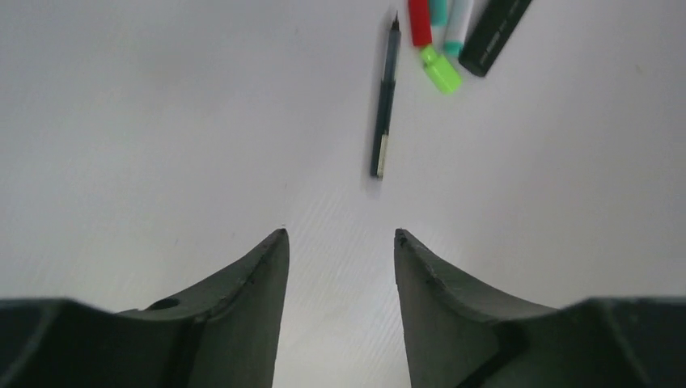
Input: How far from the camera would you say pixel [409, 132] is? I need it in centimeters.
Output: About 24.7 centimeters from the camera.
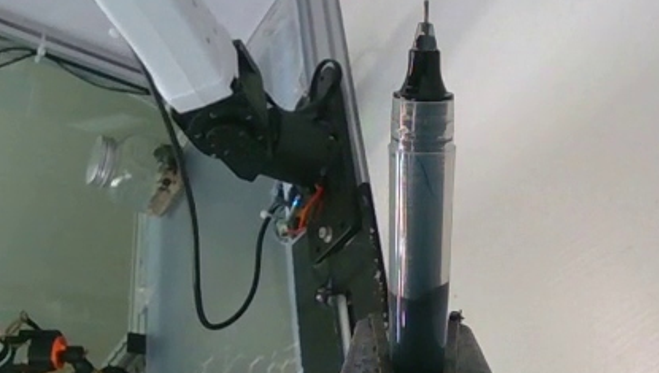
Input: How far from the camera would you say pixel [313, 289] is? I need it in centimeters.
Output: About 61.5 centimeters from the camera.
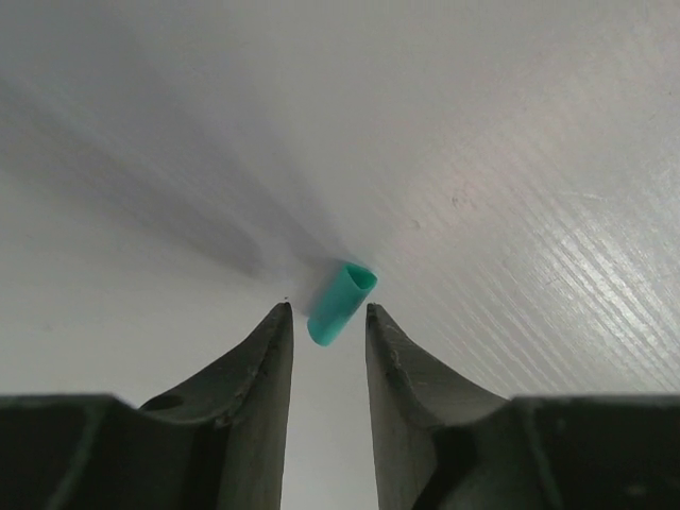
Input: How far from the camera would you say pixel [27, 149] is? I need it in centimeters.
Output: About 13.2 centimeters from the camera.
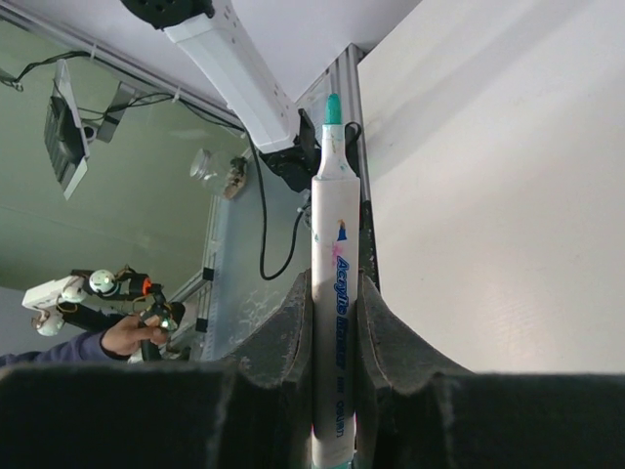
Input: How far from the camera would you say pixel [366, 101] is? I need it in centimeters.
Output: About 69.1 centimeters from the camera.
